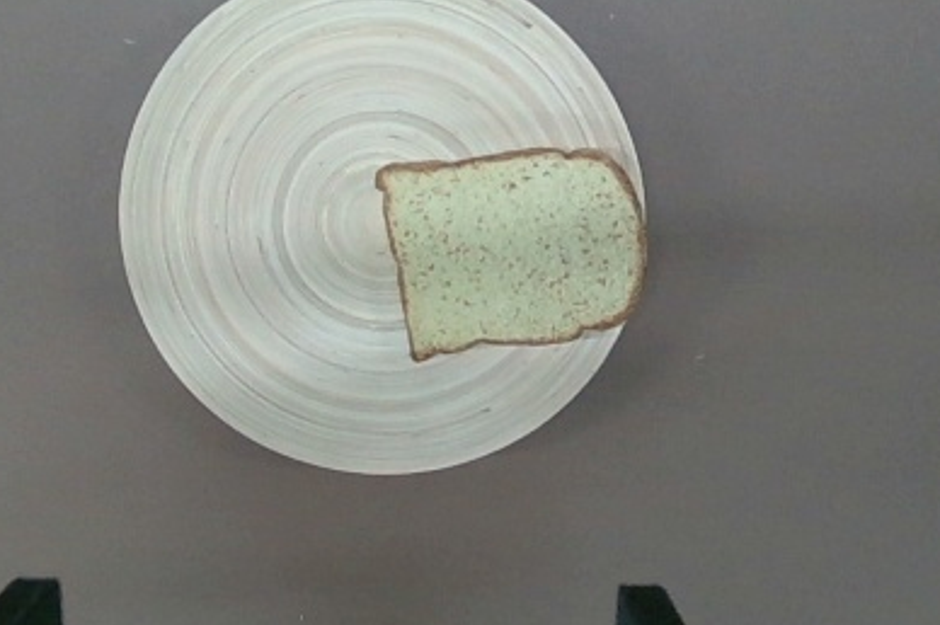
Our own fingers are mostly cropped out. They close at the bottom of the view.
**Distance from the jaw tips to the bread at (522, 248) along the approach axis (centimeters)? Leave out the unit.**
36.3

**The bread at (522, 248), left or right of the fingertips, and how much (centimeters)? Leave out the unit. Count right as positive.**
+7.6

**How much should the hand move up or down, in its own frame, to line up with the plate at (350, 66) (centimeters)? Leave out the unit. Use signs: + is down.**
-13.2

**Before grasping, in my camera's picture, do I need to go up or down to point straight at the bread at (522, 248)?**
up

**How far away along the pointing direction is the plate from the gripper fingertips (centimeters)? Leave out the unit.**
37.8

